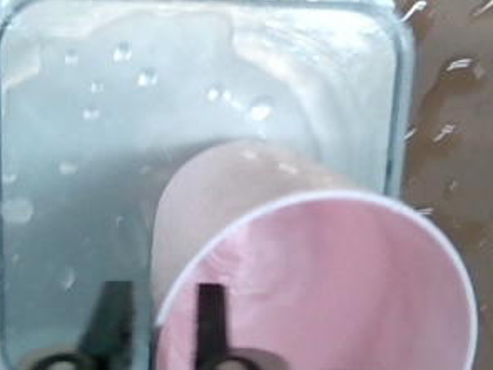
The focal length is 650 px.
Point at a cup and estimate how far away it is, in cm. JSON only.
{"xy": [341, 282], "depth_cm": 21.4}
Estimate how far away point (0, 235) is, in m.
0.21
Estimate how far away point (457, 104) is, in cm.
26.7
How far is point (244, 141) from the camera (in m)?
0.21
